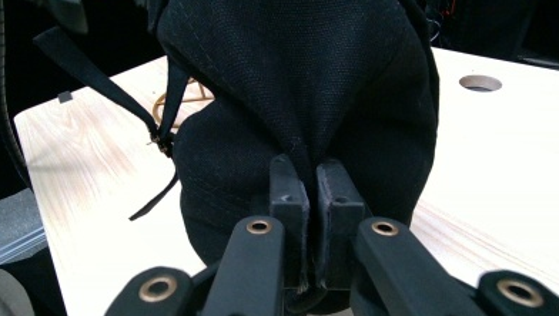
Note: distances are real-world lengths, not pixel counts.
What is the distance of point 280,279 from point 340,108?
54mm

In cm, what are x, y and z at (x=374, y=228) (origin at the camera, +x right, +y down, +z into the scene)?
(2.1, 1.6, 7.1)

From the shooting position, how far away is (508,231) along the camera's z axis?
247 mm

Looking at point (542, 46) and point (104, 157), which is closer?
point (104, 157)

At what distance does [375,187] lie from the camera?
0.119m

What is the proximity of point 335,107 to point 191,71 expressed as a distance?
0.160ft

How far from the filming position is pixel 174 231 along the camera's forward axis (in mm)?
288

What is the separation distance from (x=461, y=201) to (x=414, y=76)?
0.216 m

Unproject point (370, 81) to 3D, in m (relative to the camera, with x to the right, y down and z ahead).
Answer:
(0.027, -0.023, 0.093)

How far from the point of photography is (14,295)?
326 mm

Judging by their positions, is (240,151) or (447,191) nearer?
(240,151)

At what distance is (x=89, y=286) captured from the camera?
254 millimetres

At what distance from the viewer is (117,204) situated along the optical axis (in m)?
0.326

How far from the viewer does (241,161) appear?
109 mm

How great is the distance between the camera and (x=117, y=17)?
3.651 feet

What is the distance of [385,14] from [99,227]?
0.322 meters

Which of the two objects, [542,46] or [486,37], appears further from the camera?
[542,46]

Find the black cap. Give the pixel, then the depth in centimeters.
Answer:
(305,90), 9.3 centimeters
